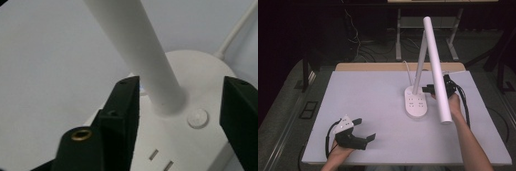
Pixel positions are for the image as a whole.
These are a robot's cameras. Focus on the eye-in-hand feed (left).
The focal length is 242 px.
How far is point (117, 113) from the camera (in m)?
0.07
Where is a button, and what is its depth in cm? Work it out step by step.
Location: (197, 118)
Edges: (187, 119), (207, 119)
Apparent span = 207 − 187 = 20 px
Physical span ≈ 1.3 cm
Depth = focal length × physical span / apparent span = 242 × 1.3 / 20 = 15.7 cm
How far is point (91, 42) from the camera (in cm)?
30.1
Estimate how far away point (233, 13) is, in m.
0.25
